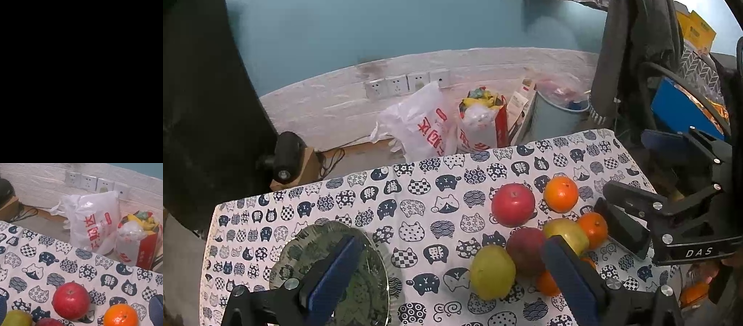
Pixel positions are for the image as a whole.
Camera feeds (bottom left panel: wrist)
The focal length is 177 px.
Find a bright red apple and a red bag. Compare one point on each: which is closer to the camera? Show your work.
Bright red apple: pixel (71, 300), depth ≈ 29.8 cm
Red bag: pixel (140, 243), depth ≈ 66.1 cm
Compare the depths: 29.8 < 66.1
Closer: bright red apple
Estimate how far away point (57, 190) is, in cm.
95.0
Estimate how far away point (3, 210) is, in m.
0.991
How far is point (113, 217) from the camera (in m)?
0.808
